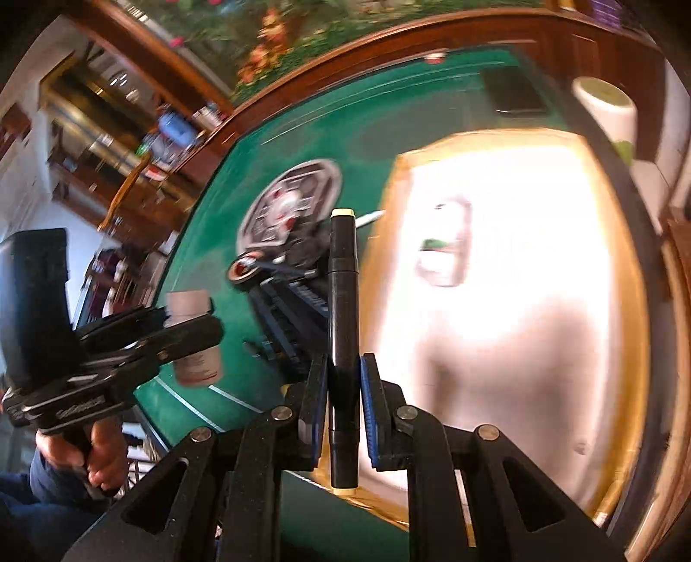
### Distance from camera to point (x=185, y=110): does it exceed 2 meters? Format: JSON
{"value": false}

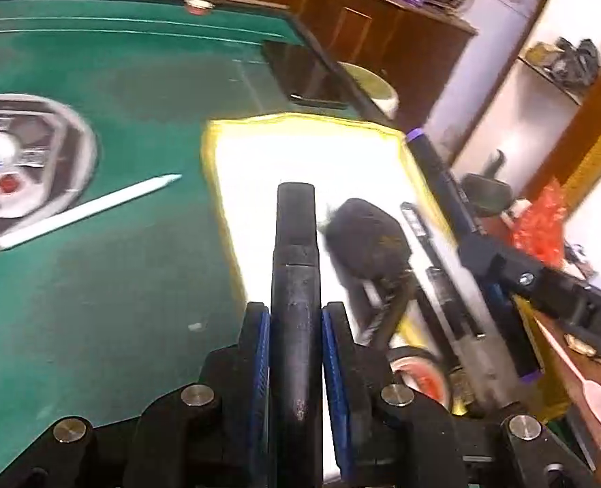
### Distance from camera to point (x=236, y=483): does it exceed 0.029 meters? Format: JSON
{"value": true}

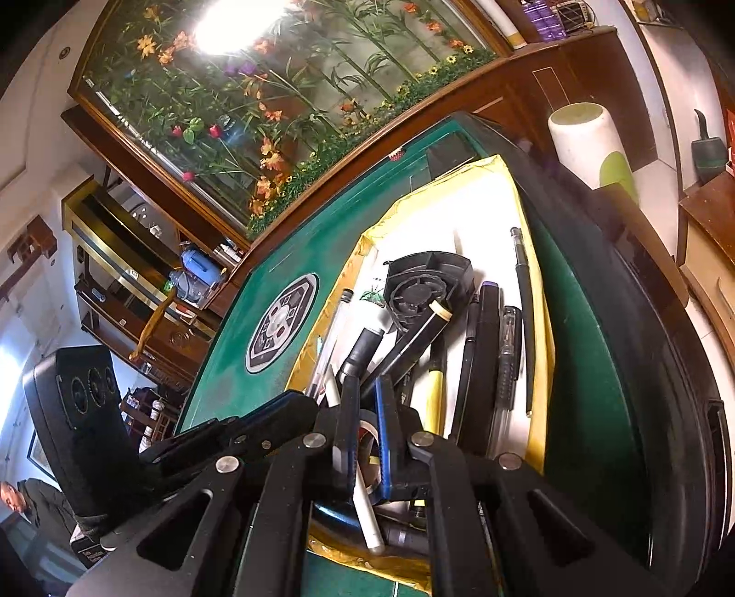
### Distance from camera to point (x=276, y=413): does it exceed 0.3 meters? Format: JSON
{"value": false}

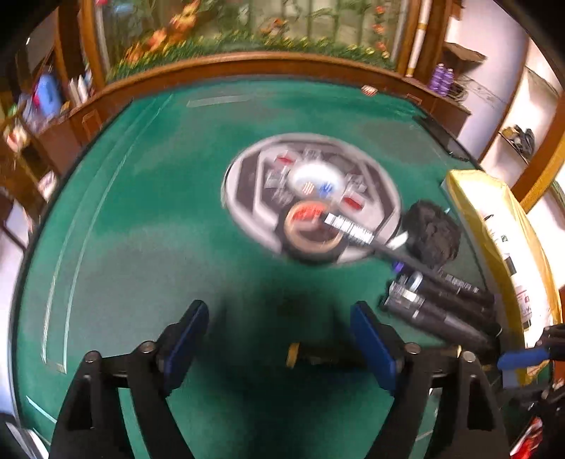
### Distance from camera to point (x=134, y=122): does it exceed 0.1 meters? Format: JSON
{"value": true}

